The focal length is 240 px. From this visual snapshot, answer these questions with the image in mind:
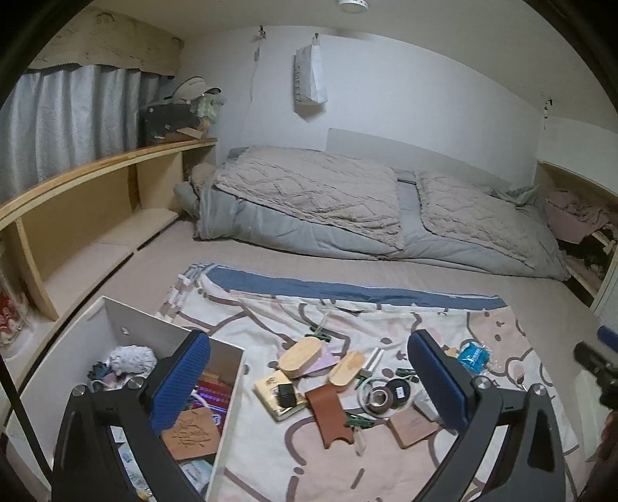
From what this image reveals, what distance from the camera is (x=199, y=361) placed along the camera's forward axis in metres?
0.093

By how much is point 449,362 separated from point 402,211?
3.055ft

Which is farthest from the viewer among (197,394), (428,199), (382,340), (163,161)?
(428,199)

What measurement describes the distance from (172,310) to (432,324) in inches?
22.45

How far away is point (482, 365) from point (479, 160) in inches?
46.51

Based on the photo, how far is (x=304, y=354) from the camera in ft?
1.257

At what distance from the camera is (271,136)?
3.374 ft

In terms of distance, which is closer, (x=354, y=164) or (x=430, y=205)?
(x=430, y=205)

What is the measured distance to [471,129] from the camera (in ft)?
2.977

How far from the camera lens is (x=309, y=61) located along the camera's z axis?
744 millimetres

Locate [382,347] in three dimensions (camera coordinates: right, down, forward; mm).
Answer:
(150, 164, 433)

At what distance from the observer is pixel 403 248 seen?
0.789 meters

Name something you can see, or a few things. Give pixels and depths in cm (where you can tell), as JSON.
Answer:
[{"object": "grey fuzzy ball", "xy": [131, 359], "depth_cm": 26.6}, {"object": "square pinkish coaster", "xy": [411, 423], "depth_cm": 28.7}, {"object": "black tape roll", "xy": [398, 390], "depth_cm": 33.6}, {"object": "small black cube", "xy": [286, 396], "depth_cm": 30.2}, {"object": "wooden shelf", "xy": [97, 193]}, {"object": "tan embossed square", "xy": [191, 431], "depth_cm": 21.0}]

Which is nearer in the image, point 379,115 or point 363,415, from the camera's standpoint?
point 363,415

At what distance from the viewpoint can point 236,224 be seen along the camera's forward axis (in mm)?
738

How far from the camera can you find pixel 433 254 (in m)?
0.804

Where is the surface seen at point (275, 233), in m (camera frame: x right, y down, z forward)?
(-0.099, -0.098, 0.753)

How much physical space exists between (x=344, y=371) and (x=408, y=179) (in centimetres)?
95.6
